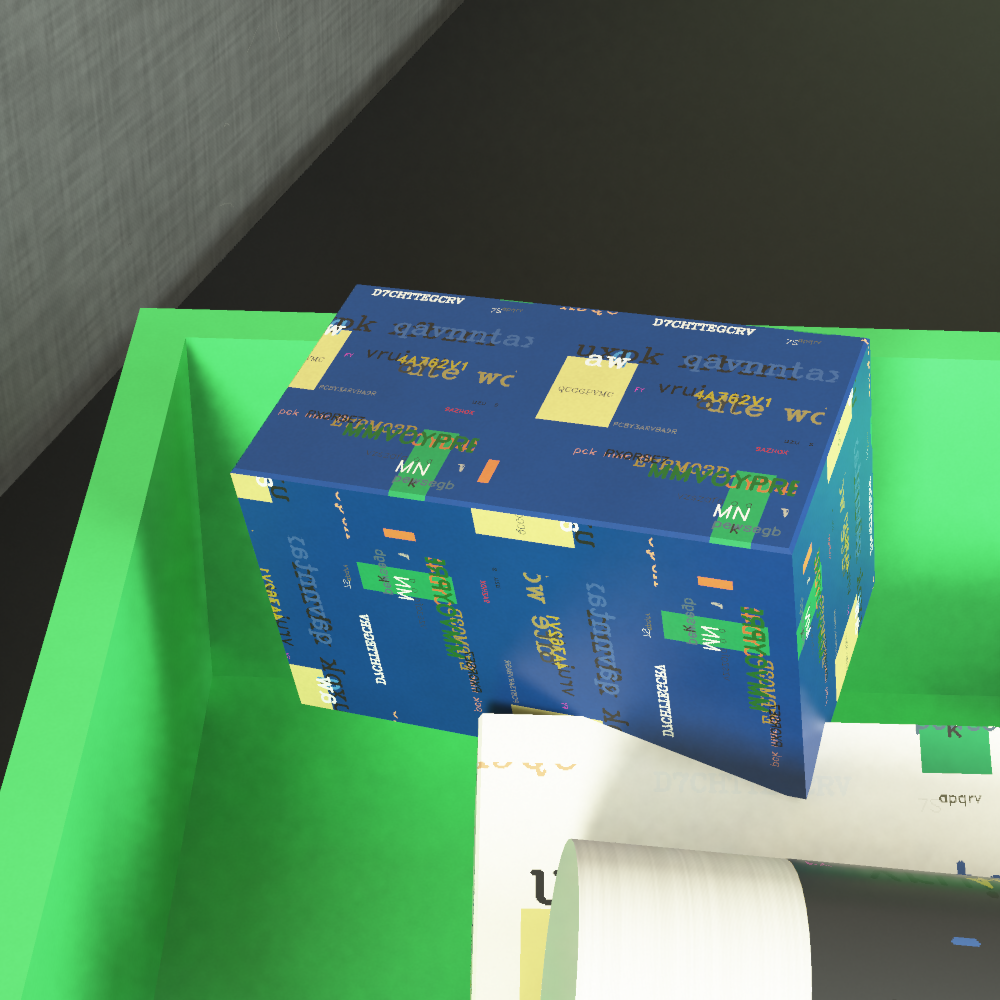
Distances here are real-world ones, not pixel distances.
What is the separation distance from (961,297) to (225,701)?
0.354 m

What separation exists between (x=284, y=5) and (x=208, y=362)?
348 mm

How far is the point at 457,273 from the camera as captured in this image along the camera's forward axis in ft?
2.516

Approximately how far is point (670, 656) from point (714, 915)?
7.0 cm

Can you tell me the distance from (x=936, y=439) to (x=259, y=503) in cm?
20.1

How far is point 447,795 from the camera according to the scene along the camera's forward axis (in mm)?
538

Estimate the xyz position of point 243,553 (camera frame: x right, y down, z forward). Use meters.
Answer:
(-0.071, 0.015, 0.546)

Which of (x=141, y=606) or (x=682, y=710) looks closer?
(x=682, y=710)

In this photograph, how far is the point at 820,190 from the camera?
0.830m

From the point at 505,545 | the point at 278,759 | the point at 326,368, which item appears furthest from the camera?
the point at 278,759

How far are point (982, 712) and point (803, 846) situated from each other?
0.181 m

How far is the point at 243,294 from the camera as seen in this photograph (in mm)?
750

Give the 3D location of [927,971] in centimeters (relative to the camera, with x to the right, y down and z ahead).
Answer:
(7.3, 8.1, 33.5)

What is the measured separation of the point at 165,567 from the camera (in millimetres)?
480

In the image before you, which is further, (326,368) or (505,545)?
(326,368)

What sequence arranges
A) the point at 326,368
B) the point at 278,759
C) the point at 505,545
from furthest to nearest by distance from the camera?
the point at 278,759 → the point at 326,368 → the point at 505,545

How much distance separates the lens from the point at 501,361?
0.419m

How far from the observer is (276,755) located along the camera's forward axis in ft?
1.799

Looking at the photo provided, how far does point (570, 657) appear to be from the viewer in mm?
407

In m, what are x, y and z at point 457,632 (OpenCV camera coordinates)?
(-0.009, 0.028, 0.414)

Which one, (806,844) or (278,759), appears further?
(278,759)

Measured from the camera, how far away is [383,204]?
0.809m

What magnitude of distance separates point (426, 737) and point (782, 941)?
23.1cm
